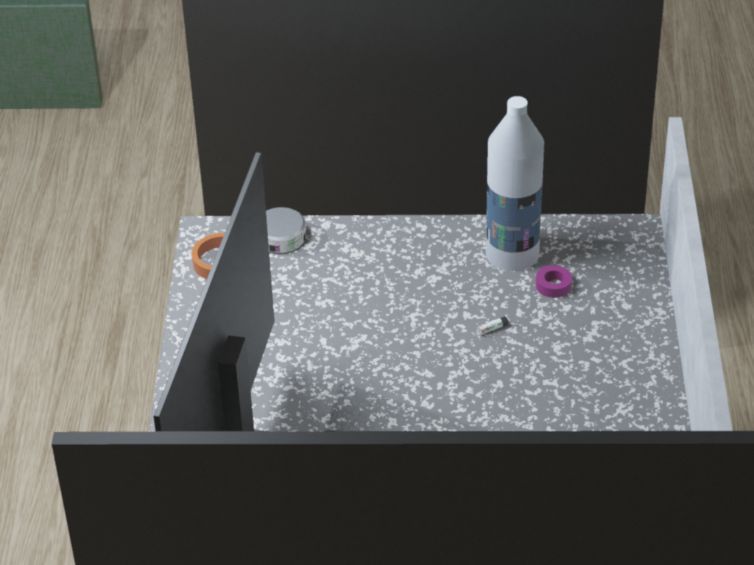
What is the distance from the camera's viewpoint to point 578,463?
87.71 inches

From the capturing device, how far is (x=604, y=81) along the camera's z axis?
11.454ft

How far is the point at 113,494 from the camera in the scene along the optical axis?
2.28 metres

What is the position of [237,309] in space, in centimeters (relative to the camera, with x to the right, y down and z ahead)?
(-19.6, 3.8, 270.2)

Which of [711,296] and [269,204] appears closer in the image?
[269,204]

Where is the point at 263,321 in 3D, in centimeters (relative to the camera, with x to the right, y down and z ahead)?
(-17.0, 5.9, 287.7)

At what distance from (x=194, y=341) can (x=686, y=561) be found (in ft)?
2.23

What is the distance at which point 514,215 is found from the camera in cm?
308.6

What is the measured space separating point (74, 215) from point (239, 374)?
5.908 feet

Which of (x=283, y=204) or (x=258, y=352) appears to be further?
(x=283, y=204)

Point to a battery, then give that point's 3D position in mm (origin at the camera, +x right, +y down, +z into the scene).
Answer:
[492,325], at (184, 68, 3050)

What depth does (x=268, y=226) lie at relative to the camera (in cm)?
321.0

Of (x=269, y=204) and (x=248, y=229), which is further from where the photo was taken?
(x=269, y=204)

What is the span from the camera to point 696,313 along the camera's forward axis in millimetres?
2819

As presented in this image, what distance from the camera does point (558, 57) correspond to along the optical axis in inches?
136.17

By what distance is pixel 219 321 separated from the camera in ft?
8.55

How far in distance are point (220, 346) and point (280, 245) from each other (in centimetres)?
59.0

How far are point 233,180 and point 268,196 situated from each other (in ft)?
0.25
